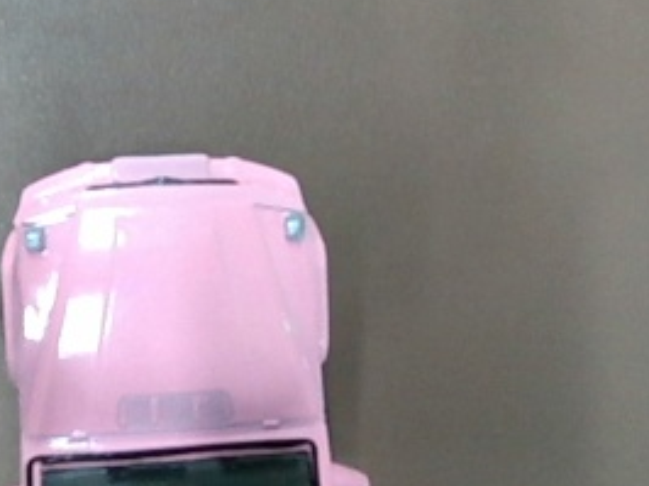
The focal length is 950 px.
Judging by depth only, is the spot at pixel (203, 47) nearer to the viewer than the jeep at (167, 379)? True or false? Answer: False.
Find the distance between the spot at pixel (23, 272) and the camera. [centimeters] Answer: Roughly 14.4 centimeters.
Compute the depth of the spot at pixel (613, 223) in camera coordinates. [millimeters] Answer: Approximately 192 millimeters.
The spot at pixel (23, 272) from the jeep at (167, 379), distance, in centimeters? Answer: About 2.8 centimeters.
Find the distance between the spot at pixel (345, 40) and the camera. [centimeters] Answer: The spot at pixel (345, 40) sits about 17.7 centimeters away.
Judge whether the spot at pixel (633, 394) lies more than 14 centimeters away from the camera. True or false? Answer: True.
